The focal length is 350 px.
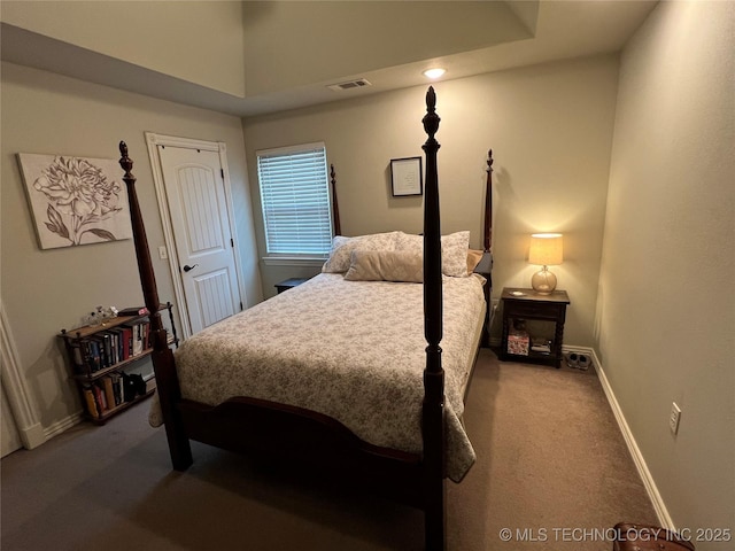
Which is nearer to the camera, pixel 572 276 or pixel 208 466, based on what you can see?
pixel 208 466

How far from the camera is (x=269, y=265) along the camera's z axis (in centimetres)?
434

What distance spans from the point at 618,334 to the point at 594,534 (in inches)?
50.4

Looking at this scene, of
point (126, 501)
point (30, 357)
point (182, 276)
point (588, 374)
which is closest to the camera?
point (126, 501)

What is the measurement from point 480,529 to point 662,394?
1.03m

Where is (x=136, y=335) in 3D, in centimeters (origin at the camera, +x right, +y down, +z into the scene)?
(-180, 47, 273)

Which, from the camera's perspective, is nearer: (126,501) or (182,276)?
(126,501)

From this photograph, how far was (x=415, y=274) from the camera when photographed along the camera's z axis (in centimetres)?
279

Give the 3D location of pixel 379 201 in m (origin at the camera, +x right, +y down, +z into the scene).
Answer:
(0.12, -0.75, 3.54)

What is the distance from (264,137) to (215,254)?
1422 mm

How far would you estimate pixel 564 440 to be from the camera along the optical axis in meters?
2.07

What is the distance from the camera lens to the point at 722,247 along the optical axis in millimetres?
1183

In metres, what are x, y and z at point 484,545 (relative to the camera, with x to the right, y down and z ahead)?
(0.49, 1.14, 1.49)

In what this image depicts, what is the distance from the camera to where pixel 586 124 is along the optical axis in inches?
107

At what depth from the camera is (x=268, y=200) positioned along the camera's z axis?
4.16 m

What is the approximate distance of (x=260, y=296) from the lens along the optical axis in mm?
4434

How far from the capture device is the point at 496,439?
6.90 feet

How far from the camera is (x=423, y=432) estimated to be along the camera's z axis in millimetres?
1345

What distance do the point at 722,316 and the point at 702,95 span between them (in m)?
0.85

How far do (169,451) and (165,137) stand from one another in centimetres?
260

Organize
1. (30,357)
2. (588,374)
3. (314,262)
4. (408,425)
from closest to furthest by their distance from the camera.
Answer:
(408,425) → (30,357) → (588,374) → (314,262)

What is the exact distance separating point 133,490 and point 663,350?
9.00 feet

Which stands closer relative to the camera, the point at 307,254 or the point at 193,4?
the point at 193,4
